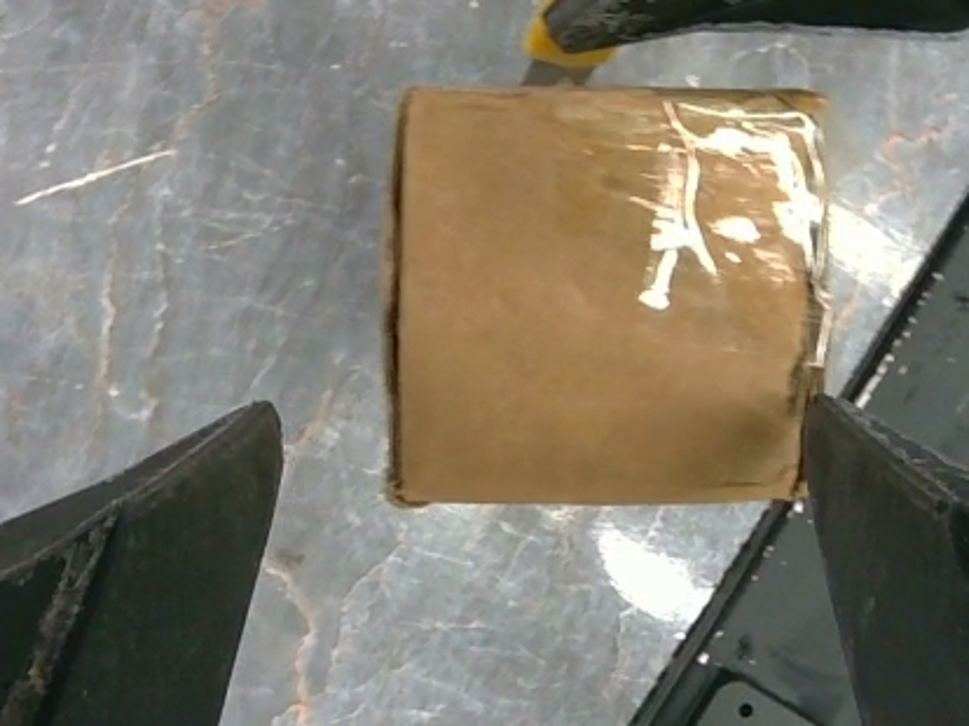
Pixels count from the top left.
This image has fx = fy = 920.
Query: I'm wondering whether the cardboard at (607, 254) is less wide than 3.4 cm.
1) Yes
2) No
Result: 2) No
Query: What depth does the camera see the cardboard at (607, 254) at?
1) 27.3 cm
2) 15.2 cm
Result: 2) 15.2 cm
